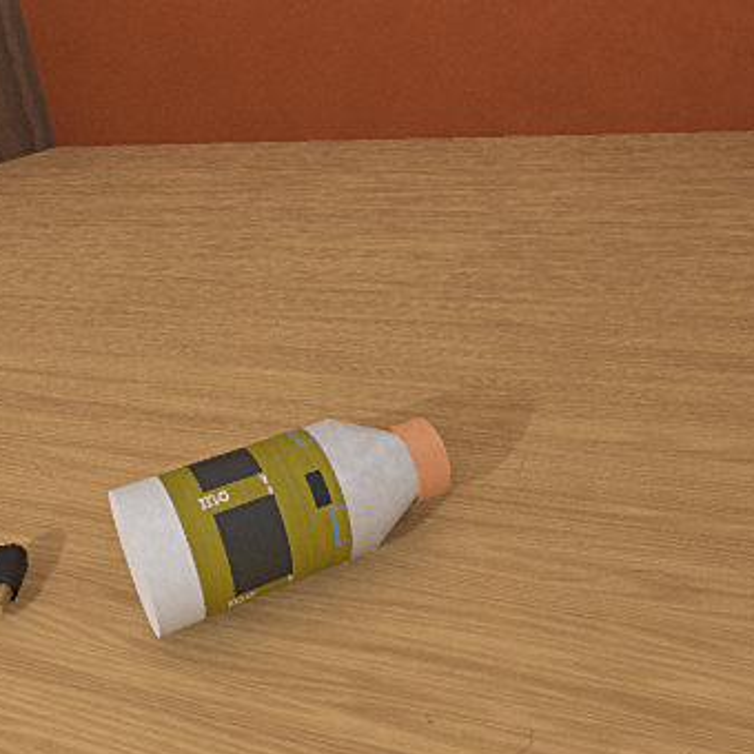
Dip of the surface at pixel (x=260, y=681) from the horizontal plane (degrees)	0
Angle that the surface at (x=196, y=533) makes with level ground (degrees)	52
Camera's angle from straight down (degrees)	65
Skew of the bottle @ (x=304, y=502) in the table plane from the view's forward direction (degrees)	65
